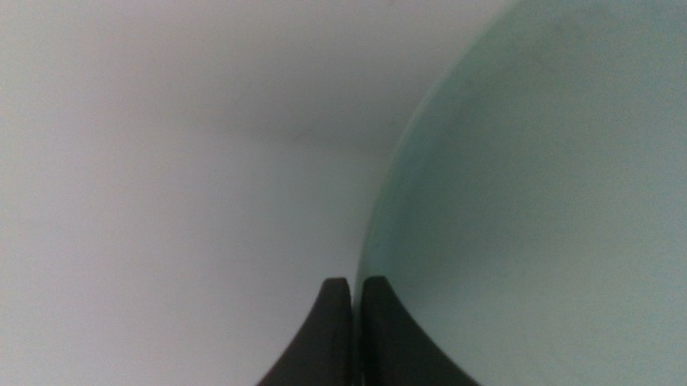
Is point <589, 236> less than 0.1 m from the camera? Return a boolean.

false

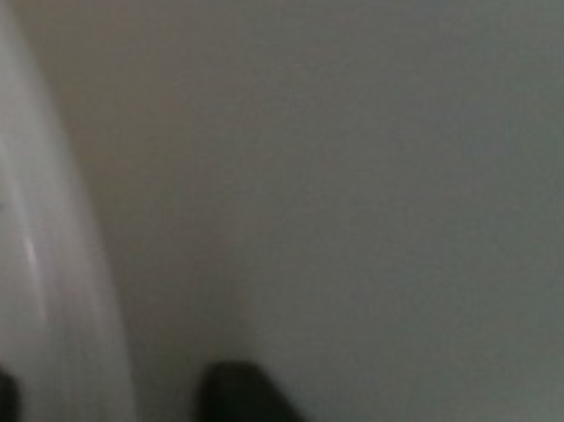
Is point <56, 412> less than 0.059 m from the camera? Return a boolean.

false

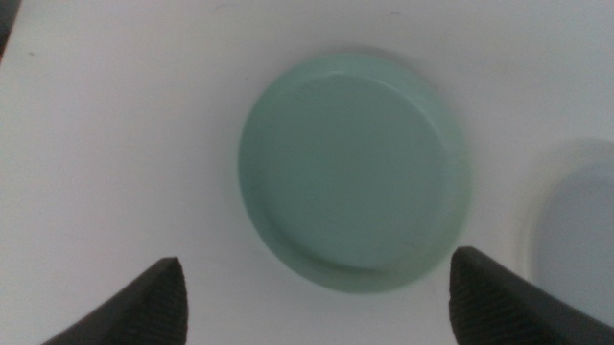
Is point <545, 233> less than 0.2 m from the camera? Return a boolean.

false

